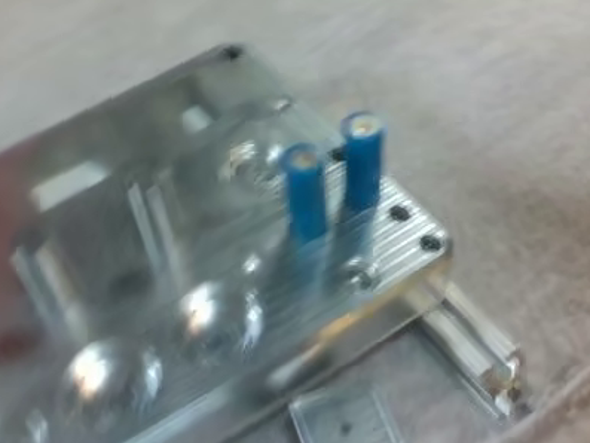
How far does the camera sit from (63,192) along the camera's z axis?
1.379ft

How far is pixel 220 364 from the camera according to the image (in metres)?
0.359

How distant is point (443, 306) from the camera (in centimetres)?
41.4

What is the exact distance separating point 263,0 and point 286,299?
0.270 m

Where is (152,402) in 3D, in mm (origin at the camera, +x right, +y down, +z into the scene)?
(-55, 70, 349)

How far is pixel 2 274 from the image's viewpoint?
0.390 meters

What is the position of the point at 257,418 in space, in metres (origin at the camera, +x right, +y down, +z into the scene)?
(-0.016, 0.083, 0.376)

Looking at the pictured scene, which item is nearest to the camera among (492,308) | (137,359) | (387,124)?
(137,359)

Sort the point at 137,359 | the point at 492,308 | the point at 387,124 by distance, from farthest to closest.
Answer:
1. the point at 387,124
2. the point at 492,308
3. the point at 137,359

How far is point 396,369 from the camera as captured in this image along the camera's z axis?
415mm

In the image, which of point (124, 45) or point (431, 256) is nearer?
point (431, 256)

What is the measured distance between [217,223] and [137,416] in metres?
0.100

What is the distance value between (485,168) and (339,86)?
0.102 meters

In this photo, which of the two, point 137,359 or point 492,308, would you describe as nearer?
point 137,359

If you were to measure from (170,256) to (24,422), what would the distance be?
0.306ft

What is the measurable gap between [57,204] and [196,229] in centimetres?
6.7

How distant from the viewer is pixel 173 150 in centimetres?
43.7

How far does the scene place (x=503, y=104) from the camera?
51.7cm

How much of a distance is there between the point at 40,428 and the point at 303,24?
319 mm

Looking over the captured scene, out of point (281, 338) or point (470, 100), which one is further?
point (470, 100)

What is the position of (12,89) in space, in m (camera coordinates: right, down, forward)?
(-0.167, -0.077, 0.542)

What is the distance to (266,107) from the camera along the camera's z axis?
0.452 m

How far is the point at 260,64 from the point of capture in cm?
47.2
